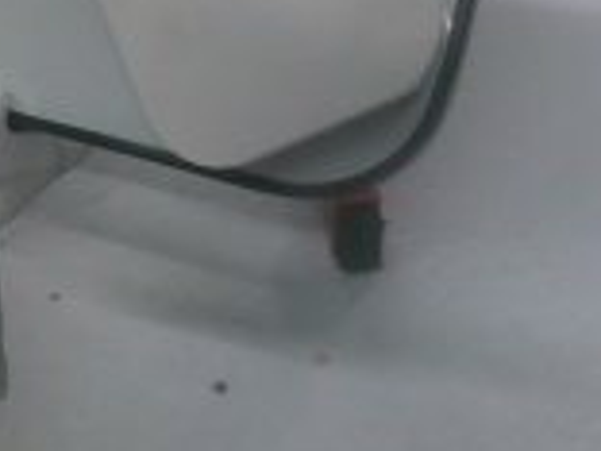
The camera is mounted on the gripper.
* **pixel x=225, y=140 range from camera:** 6in
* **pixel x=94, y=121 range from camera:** 7in
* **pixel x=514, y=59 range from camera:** 11in
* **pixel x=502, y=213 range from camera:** 8in
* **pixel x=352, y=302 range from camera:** 7in
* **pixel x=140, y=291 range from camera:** 8in
